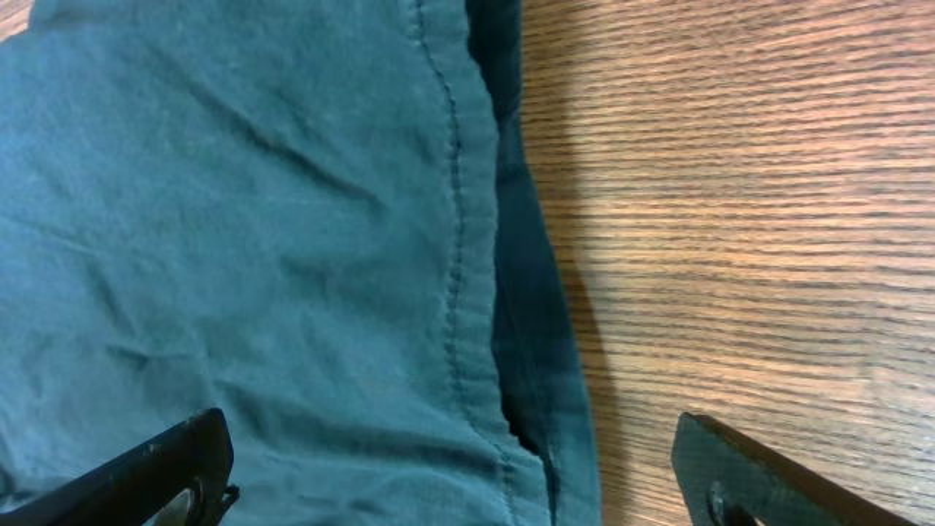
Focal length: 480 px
The gripper must shift which way to line up with the cloth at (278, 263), left or right? Tell me briefly.
Answer:
Left!
Along the tool's pointing axis, how far past the tip is the cloth (meters)? Tell me briefly.
Answer:
0.072 m in the pointing direction.
How much up or down, in end-effector terms, separates the jaws' aim from the cloth (meters)? Answer in a sentence.
Answer:
Moving 0.004 m up aligns it.
